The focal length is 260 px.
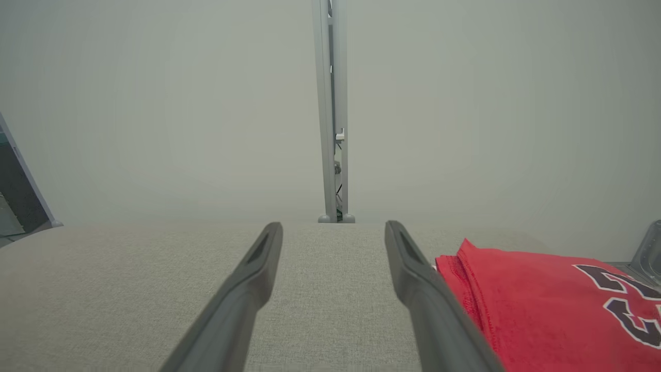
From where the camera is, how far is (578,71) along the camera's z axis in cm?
57.5

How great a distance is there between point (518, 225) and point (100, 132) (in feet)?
4.16

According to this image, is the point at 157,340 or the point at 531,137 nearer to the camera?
the point at 157,340

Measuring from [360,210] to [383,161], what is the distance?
0.16 m

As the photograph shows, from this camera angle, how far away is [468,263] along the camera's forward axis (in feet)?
0.86

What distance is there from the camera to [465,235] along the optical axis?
0.43 m

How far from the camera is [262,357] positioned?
240mm

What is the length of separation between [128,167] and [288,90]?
0.56 metres

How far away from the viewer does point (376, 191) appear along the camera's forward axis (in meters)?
0.75

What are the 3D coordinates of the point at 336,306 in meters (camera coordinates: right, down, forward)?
(0.008, 0.116, 0.291)

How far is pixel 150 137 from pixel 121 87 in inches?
5.70

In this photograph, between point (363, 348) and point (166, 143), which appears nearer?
point (363, 348)

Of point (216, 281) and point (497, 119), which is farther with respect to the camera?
point (497, 119)

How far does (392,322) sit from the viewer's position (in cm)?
27.1

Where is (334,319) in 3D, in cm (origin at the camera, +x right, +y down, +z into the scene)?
(0.5, 12.3, 27.6)

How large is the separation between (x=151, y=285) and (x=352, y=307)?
0.27 m

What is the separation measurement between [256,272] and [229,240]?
391mm

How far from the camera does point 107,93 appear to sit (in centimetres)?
68.9

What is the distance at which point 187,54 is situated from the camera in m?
0.64

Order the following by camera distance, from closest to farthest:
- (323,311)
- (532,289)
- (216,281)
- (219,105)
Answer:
(532,289), (323,311), (216,281), (219,105)

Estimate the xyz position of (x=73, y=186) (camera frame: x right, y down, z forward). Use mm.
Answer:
(-842, -62, 808)

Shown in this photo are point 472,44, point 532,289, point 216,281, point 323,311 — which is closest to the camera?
point 532,289

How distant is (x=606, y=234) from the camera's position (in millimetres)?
726
